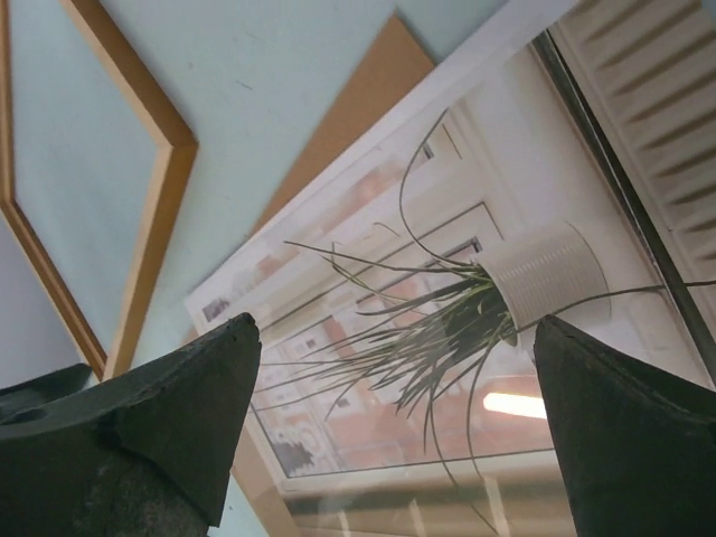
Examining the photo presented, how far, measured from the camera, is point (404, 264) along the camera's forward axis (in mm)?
235

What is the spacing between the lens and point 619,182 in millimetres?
155

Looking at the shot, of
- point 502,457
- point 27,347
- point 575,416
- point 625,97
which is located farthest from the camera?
point 27,347

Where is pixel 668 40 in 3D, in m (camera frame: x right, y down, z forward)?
(0.092, -0.068, 0.134)

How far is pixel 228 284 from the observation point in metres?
0.361

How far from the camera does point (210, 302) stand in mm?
388

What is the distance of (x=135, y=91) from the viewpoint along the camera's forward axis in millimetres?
341

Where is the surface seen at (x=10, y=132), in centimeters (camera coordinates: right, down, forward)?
(-41.9, -16.5, 62.1)

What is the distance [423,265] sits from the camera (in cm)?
22.7

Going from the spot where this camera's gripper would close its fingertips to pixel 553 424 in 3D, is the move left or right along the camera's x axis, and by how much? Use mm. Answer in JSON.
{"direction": "right", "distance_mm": 41}

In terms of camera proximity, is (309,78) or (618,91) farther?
(309,78)

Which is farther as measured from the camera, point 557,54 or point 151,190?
point 151,190

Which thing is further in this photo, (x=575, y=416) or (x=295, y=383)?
(x=295, y=383)

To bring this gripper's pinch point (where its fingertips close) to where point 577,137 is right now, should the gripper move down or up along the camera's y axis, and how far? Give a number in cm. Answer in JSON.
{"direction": "up", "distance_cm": 6.3}

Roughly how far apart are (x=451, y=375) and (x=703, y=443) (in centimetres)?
17.5

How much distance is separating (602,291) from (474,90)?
0.296 ft

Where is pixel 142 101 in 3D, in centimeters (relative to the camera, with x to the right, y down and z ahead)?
(-14.4, -11.3, 33.9)

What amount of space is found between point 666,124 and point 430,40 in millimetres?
96

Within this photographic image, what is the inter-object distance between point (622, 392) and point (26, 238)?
779 mm

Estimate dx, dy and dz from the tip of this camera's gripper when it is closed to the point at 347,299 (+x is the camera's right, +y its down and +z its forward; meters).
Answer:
(-0.017, 0.000, 0.125)

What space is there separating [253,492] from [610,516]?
0.415 meters

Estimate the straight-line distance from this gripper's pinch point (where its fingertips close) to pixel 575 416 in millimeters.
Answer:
58

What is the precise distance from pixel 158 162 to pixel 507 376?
272 mm

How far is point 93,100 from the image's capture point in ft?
1.420

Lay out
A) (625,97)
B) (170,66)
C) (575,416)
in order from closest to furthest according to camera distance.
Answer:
(575,416) < (625,97) < (170,66)

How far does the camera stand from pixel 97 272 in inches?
22.33

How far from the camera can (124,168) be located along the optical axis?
43.0 centimetres
